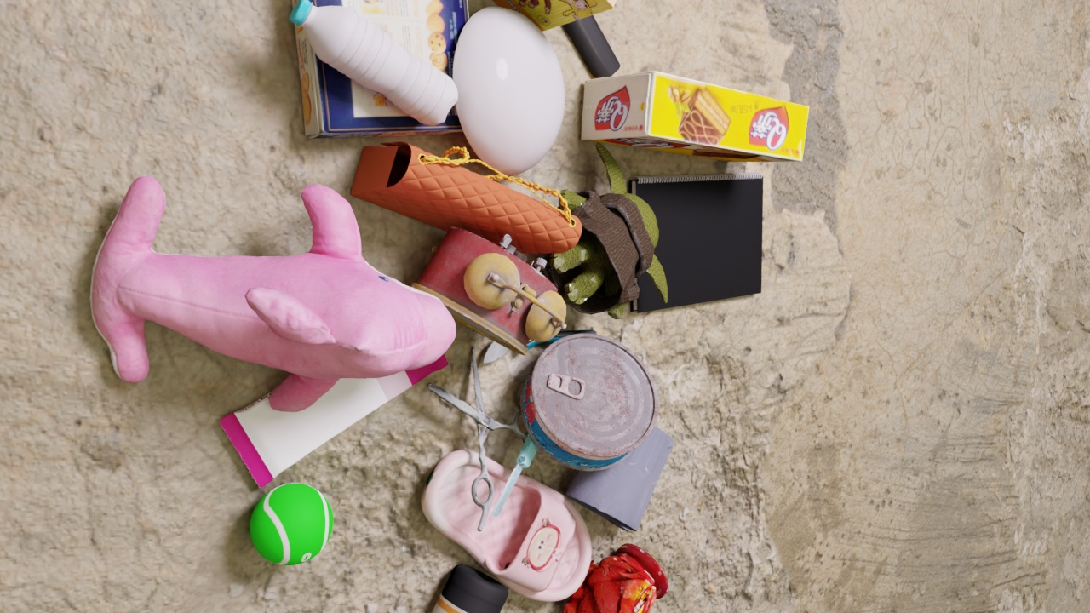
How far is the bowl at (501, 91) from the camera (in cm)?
70.7
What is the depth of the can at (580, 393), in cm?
77.5
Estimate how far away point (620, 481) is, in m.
0.806
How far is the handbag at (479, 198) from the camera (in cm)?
67.9
